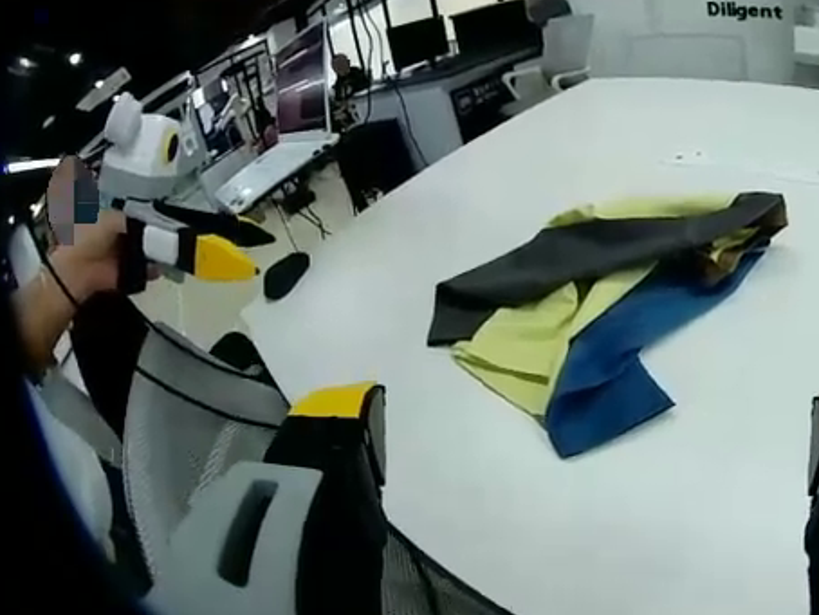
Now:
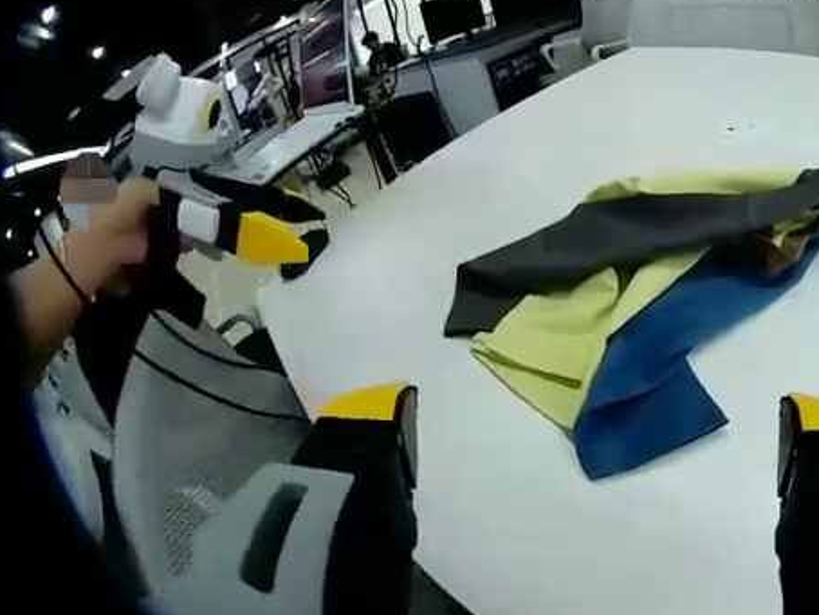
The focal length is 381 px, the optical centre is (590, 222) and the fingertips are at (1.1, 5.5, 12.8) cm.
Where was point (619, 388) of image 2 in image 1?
[581, 381]
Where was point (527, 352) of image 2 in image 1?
[502, 356]
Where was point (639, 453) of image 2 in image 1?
[601, 434]
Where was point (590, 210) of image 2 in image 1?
[552, 234]
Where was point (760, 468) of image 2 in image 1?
[709, 446]
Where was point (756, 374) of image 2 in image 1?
[700, 367]
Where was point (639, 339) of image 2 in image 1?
[596, 341]
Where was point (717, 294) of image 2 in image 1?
[662, 302]
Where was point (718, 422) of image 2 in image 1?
[666, 405]
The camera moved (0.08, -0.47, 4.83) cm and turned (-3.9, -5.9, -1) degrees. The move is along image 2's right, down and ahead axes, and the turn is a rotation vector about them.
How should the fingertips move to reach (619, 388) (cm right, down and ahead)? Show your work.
Same point in image 1: (581, 381)
Lens distortion: small
Corrected for the turn = (581, 381) rotated by (3.9, 5.9, 1) degrees = (618, 352)
Parallax in y = 352 - 388 = -36 px
Pixels from centre = 352 - 222 = 130 px
Depth = (focal length * move down - pixels from centre * move ahead) / parallax = (381 * (-0.47) - 130 * 4.83) / (-36) = (-179.07 - 627.9) / (-36) = -806.97 / (-36) = 22.4 cm
Right of the camera ~ 1.9 cm
Down from the camera ~ 10.5 cm
From the fingertips = (right, down, depth) - fingertips = (1.9, 10.5, 22.4) - (1.1, 5.5, 12.8) = (0.8, 5.0, 9.6) cm
Is that point where the fingertips would close? no
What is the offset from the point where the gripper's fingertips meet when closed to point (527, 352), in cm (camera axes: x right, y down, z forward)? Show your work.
Same point in image 1: (502, 356)
Lens distortion: too large to triangulate
Estimated depth ~ 25.8 cm
Right of the camera ~ -4.4 cm
Down from the camera ~ 9.2 cm
From the fingertips = (right, down, depth) - fingertips = (-4.4, 9.2, 25.8) - (1.1, 5.5, 12.8) = (-5.5, 3.7, 13.0) cm
Is that point where the fingertips would close? no
